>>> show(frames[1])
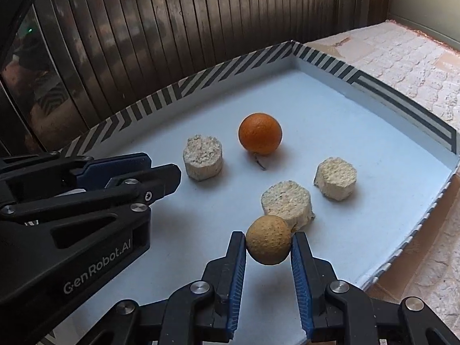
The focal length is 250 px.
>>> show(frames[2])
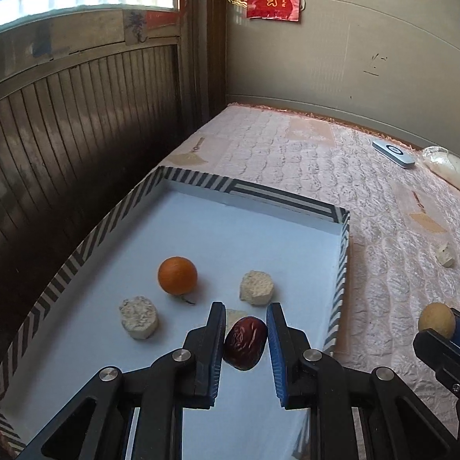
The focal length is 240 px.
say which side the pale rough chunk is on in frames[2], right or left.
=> left
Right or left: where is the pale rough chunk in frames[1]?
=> right
